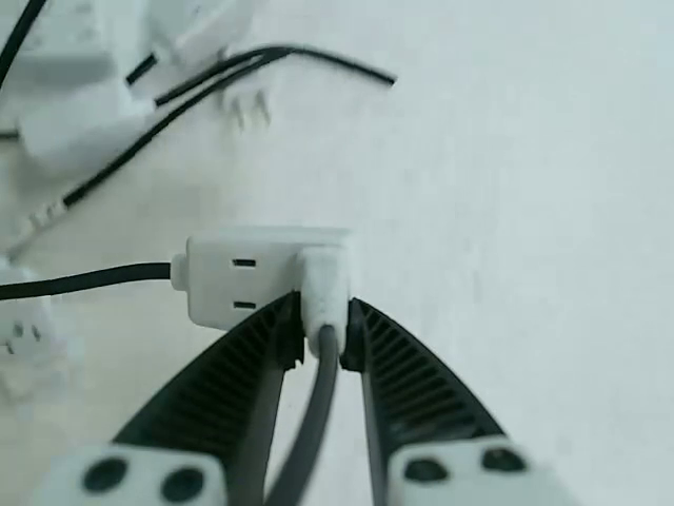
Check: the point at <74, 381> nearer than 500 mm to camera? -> Yes.
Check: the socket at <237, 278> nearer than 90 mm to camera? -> No.
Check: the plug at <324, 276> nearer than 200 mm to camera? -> Yes.
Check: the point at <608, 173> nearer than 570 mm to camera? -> Yes.
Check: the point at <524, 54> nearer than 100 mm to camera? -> No.
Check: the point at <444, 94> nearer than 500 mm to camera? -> Yes.
